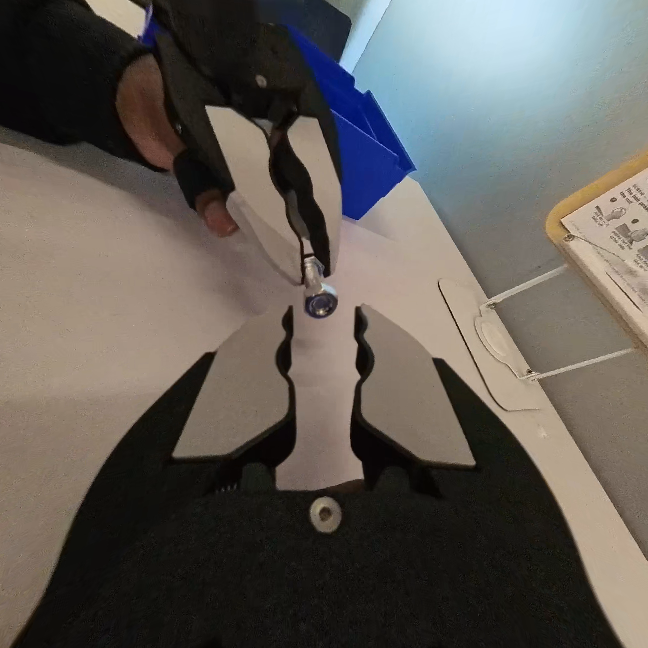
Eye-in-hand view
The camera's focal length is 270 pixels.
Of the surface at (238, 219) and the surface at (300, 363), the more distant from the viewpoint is the surface at (300, 363).
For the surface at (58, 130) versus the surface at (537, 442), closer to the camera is the surface at (58, 130).
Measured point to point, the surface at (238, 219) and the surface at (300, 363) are 12 cm apart.
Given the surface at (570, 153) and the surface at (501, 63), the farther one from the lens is the surface at (501, 63).
